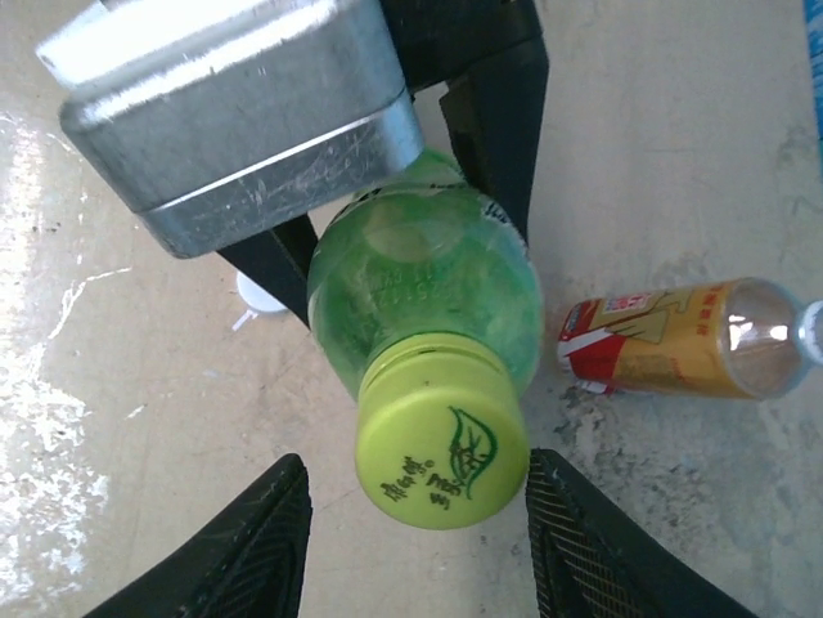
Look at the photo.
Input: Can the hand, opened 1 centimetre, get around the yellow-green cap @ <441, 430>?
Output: nope
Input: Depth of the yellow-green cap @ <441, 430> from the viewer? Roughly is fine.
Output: The yellow-green cap @ <441, 430> sits about 0.08 metres away.
